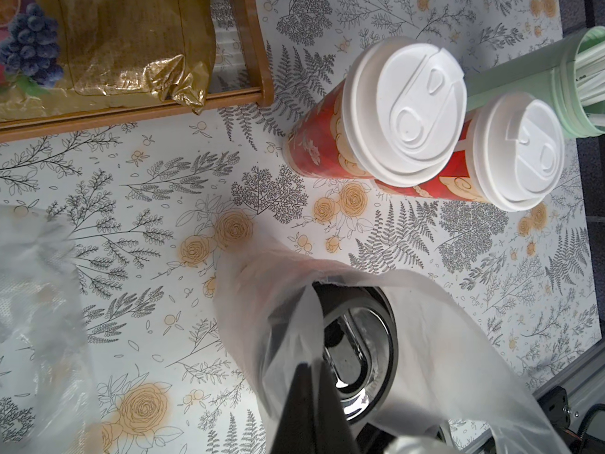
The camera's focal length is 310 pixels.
Q1. Would packing the white-lidded cup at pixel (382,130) away shrink the tally of items left of the gripper in the camera's view?
A1. no

Q2. If the gripper was sweeping rightward in the camera view to line up with the white-lidded cup and stopped now, which describes its error, overshot or stopped short?
A2. stopped short

